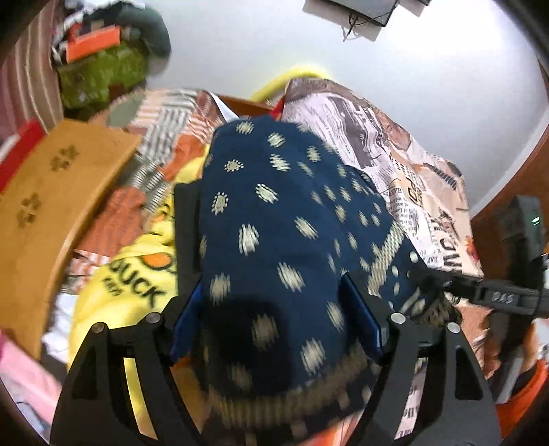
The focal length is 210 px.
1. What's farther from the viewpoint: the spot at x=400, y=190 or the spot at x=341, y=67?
The spot at x=341, y=67.
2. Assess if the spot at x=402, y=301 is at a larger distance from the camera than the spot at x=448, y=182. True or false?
False.
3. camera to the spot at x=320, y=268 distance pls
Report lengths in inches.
~3.7 inches.
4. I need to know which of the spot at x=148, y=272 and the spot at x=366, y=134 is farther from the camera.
The spot at x=366, y=134.
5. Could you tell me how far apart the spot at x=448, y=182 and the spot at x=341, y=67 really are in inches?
~33.1 inches.
